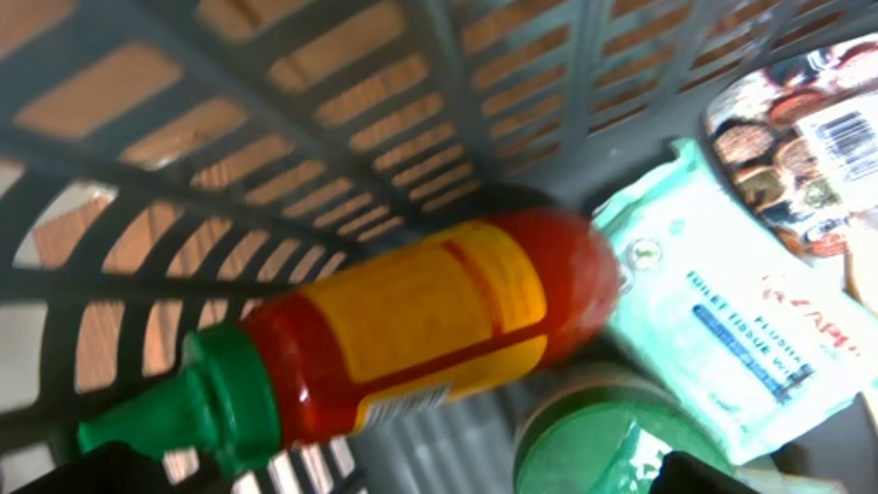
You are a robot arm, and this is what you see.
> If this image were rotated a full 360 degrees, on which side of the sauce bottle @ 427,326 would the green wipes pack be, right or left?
right
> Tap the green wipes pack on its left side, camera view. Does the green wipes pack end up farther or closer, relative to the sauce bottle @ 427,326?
farther
